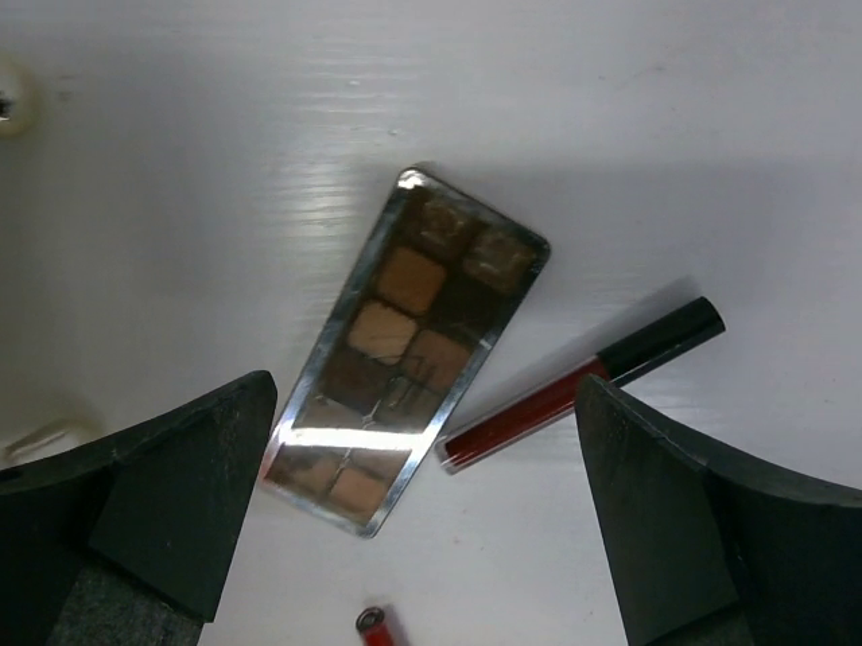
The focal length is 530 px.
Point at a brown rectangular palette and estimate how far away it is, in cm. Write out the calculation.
Position in the image: (447, 268)
Opposite edges: (328, 319), (461, 395)
Apparent size = sqrt((461 - 328)**2 + (395 - 319)**2) = 153 px
True size ~ 5.3 cm
Depth = focal length * true size / apparent size = 530 * 5.3 / 153 = 18.4 cm
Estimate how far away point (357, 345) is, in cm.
18.1
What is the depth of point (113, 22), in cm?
15.8
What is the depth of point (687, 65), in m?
0.15
